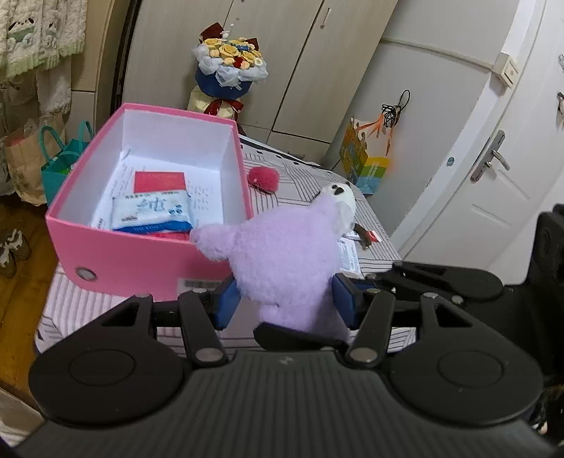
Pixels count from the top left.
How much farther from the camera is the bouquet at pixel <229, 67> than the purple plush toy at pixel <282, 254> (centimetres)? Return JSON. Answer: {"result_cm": 56.3}
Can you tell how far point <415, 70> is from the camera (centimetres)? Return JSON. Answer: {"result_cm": 84.8}
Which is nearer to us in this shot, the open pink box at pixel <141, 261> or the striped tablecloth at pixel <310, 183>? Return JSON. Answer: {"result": "open pink box"}
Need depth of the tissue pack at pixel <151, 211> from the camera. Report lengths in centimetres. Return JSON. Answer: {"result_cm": 31.7}
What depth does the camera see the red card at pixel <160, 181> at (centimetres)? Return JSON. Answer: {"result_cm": 40.3}
